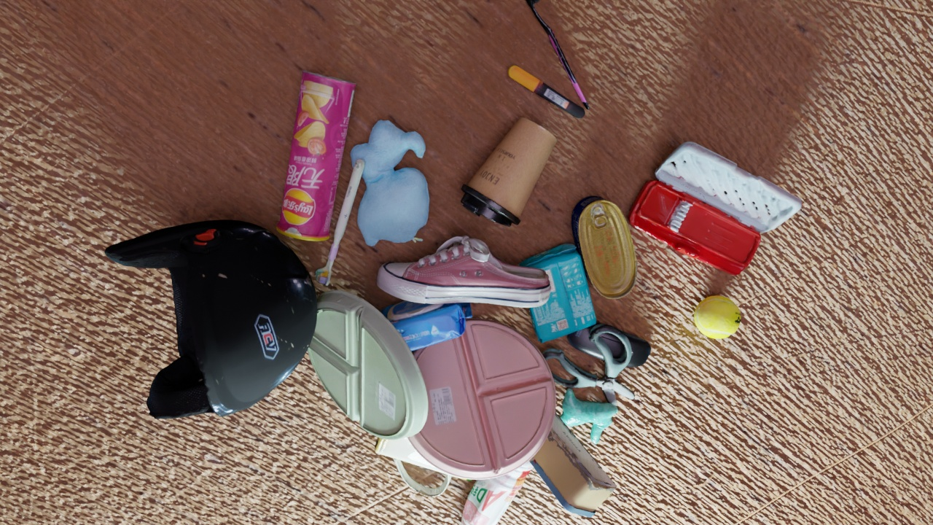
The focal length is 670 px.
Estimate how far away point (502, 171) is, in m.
0.86
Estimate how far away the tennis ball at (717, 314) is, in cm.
99.9
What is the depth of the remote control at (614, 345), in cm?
101.8
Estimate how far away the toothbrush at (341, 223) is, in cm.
91.4
